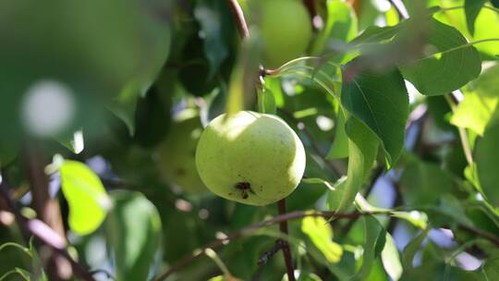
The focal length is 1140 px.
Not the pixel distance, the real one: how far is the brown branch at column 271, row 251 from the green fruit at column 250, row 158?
About 12 centimeters, straight-line.
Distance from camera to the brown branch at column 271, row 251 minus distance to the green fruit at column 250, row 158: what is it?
The brown branch at column 271, row 251 sits 11 centimeters further back.
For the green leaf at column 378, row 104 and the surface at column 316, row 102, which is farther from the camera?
That would be the surface at column 316, row 102.
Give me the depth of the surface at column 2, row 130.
32 centimeters, roughly.
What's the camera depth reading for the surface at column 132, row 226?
It's 74 centimeters away.
